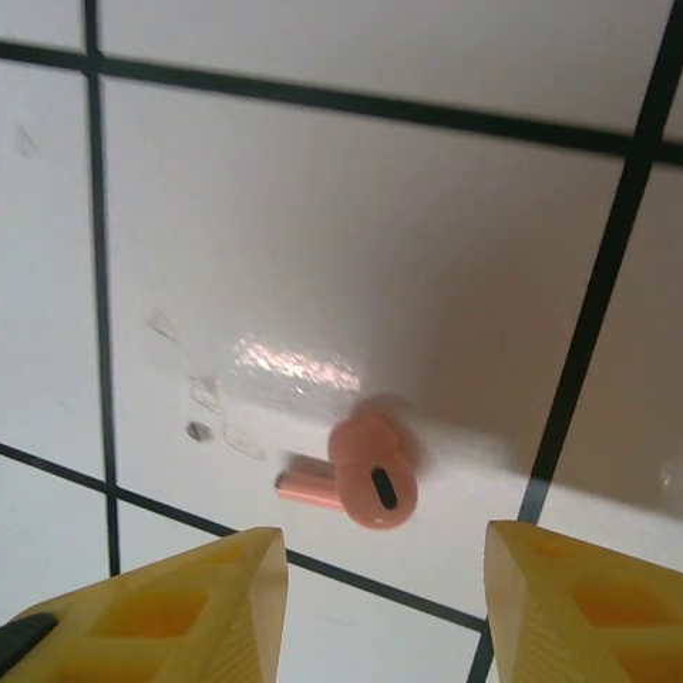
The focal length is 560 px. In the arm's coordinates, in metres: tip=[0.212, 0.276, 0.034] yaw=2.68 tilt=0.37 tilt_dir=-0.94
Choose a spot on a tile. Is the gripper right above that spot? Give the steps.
Tile: pixel (6, 340)
Where the gripper would land: (415, 491)
Gap right in the image ≈ -0.105 m
Gap up in the image ≈ 0.024 m
Image right, in the arm's axes = (cos(yaw), sin(yaw)) = (cos(2.68), sin(2.68)) = (-0.895, 0.445)
Image up, in the arm's axes = (-sin(yaw), cos(yaw)) = (-0.445, -0.895)
Move = gap right × image right + gap up × image up = -0.105 × (-0.895, 0.445) + 0.024 × (-0.445, -0.895) = (0.083, -0.068) m
Target = tip + move = (0.212, 0.276) + (0.083, -0.068) = (0.295, 0.208) m
Distance to move = √(0.083² + (-0.068)²) = 0.107 m
Lined up (within 0.02 m)? 0.107 ≥ 0.02, so no
